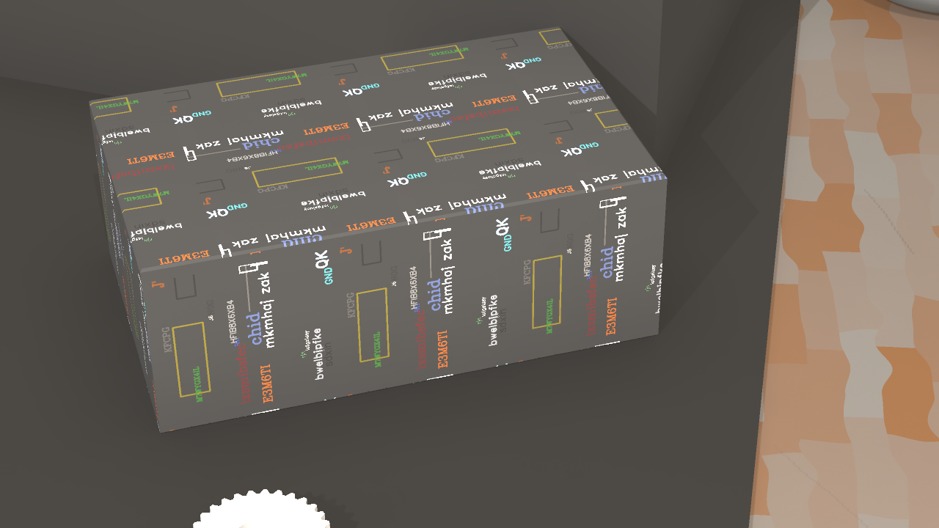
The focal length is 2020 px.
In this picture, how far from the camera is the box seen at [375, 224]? 60.8 centimetres.
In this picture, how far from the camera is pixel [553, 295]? 64.2 centimetres.
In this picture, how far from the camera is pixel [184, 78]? 77.6 centimetres.
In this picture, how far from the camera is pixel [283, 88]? 67.3 centimetres.
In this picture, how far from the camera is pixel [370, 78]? 67.8 centimetres.
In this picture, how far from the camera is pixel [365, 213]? 61.3 centimetres.
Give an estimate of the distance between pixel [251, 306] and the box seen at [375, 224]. 4.5 centimetres.
